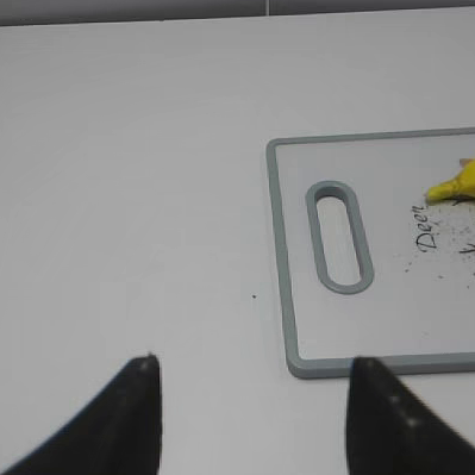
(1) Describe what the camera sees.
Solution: A pale board with a grey rim and a long handle slot lies on a plain white table. Part of a yellow object and some dark writing are on it at the right edge of the view. Two dark, blurry gripper fingers reach in from the bottom.
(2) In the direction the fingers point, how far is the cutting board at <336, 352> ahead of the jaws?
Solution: 9.2 inches.
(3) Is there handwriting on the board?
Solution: Yes, there is dark handwriting on the right side of the board.
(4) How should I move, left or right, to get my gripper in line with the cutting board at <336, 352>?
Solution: Right.
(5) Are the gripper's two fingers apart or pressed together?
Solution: Apart
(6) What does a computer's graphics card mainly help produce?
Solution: Images on the screen
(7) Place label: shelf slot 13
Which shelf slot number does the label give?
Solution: The label gives shelf slot 13.
